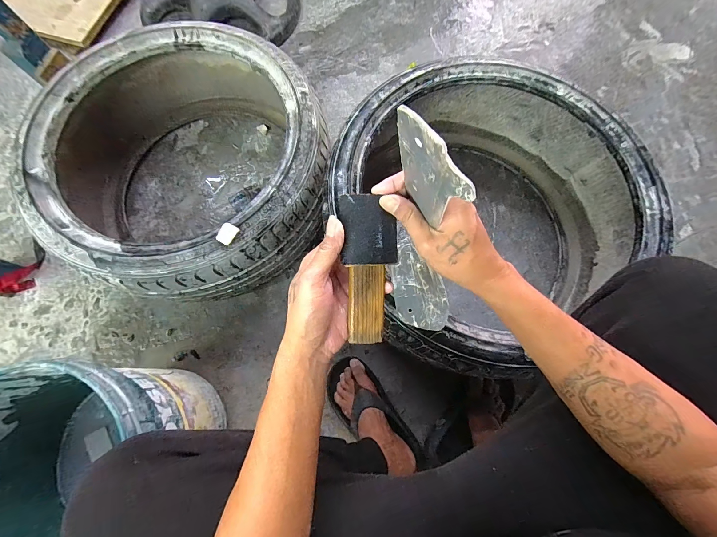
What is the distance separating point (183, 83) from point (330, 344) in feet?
2.91

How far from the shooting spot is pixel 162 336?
28.19 inches

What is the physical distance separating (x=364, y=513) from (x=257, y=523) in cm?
15.4

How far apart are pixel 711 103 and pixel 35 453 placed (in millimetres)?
1893

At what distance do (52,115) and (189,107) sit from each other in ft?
1.04

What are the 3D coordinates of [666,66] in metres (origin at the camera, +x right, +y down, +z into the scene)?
(1.023, -0.672, 1.016)

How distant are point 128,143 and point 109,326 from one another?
0.48 meters

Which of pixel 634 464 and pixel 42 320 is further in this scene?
pixel 42 320

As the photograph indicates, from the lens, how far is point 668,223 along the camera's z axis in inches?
20.75

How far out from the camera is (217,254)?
1.708 feet

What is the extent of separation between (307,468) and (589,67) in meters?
1.38

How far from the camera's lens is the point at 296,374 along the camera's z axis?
0.950 ft

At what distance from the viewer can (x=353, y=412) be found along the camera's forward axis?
2.034 ft

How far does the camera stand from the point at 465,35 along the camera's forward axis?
3.370 feet

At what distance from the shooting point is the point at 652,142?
0.91m

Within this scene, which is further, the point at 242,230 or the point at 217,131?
the point at 217,131

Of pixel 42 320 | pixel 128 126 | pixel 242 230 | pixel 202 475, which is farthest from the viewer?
pixel 128 126

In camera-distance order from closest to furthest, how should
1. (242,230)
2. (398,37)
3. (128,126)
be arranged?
(242,230)
(128,126)
(398,37)

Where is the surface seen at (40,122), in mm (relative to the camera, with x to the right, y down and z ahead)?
(-618, -285, 594)

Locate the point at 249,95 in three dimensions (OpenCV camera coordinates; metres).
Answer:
(-0.311, -0.494, 0.872)

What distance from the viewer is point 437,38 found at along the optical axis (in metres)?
1.02

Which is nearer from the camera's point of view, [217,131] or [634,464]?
[634,464]

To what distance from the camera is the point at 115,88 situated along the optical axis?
2.493 ft
